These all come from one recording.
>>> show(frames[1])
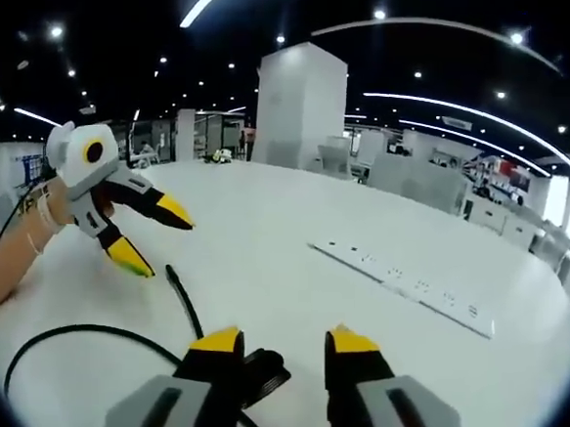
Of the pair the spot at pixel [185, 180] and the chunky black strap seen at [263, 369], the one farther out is the spot at pixel [185, 180].
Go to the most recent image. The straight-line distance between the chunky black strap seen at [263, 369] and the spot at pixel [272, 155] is 3.127 m.
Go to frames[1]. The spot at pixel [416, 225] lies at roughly 0.430 m from the camera.
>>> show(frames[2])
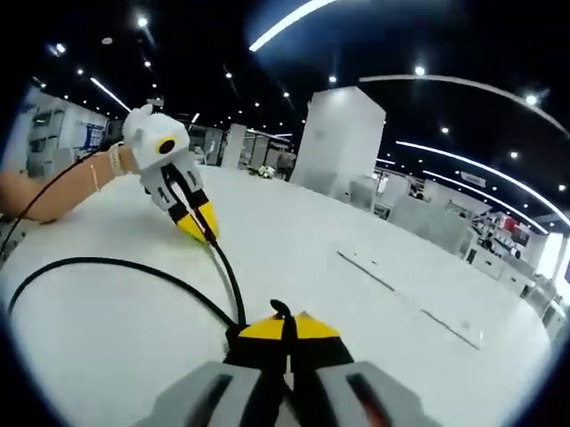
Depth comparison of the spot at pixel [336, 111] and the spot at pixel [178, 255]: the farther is the spot at pixel [336, 111].
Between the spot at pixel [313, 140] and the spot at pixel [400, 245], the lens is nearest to the spot at pixel [400, 245].
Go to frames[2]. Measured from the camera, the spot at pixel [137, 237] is 0.193 m away.
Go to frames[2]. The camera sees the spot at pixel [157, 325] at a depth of 0.098 m.
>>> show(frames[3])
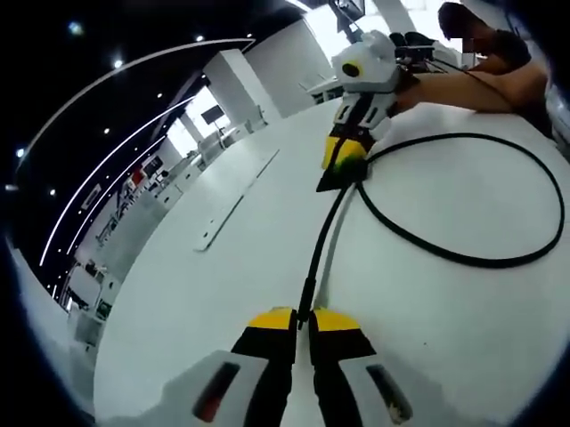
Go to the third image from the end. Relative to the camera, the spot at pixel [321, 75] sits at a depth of 2.510 m.
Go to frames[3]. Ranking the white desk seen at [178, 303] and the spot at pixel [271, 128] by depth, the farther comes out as the spot at pixel [271, 128].
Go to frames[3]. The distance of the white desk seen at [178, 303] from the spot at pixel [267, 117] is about 4.313 m.
